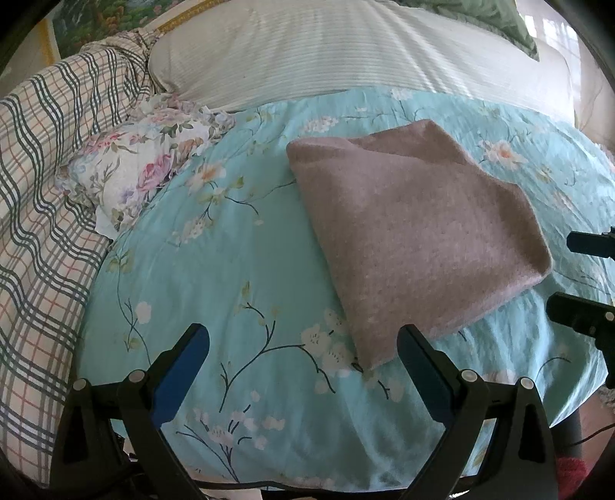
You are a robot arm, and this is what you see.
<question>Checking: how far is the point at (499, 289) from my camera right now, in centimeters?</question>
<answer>About 14.6 centimeters from the camera.</answer>
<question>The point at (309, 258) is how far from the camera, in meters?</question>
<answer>Somewhere near 0.240 meters.</answer>
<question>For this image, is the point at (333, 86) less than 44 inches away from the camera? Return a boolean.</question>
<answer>true</answer>
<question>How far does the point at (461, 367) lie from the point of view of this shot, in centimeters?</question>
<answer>Looks like 14.0 centimeters.</answer>
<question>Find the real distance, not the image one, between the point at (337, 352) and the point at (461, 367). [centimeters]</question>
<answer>10.2 centimeters or so.</answer>
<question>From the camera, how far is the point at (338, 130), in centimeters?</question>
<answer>Somewhere near 40.6 centimeters.</answer>
